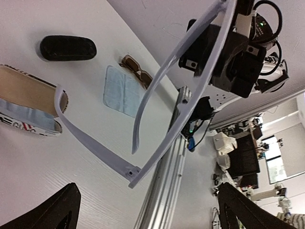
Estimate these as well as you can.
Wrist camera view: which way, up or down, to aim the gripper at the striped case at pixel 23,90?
up
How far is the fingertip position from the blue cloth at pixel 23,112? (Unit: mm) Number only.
265
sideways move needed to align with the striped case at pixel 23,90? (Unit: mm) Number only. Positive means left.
221
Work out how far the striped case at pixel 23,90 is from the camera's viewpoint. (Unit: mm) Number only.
229
